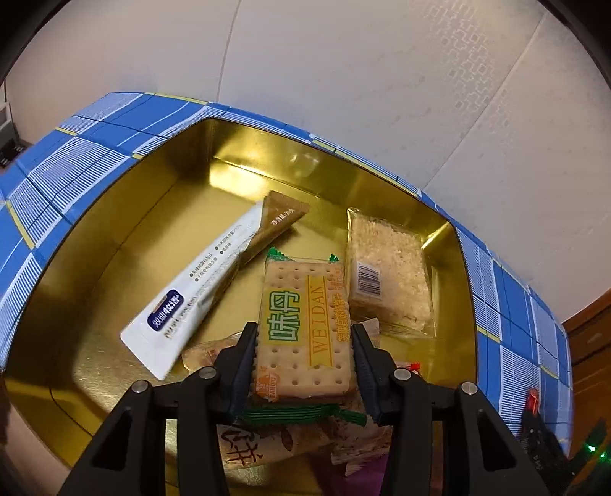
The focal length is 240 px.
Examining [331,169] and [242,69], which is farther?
[242,69]

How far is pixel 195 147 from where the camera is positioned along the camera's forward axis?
0.618 feet

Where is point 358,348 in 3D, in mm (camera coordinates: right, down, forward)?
(23, 34, 91)

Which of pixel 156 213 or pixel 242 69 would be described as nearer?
pixel 156 213

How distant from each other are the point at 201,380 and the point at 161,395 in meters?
0.018

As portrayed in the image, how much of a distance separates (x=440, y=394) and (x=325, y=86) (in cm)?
36.0

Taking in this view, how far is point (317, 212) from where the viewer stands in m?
0.219

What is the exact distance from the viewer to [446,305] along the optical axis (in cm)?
17.7

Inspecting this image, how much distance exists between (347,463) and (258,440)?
5.1 cm

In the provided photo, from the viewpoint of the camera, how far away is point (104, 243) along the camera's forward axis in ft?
0.397

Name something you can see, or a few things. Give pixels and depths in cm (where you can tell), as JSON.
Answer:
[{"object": "green light", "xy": [590, 448]}, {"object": "clear rice-cake pack", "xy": [386, 267]}, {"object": "gold tin", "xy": [115, 244], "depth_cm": 13.3}, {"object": "cracker pack", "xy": [304, 324], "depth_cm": 10.5}, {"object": "tablecloth", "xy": [76, 168]}]

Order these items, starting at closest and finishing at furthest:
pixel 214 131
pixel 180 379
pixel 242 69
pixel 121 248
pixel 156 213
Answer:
pixel 180 379
pixel 121 248
pixel 156 213
pixel 214 131
pixel 242 69

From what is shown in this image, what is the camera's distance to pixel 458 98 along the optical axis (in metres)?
0.204

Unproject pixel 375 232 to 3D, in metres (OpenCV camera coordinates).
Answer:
(0.061, -0.029, 0.191)

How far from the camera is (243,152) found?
0.206 m

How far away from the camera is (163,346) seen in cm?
11.1

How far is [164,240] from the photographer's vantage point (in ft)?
0.521

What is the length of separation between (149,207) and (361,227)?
180 mm
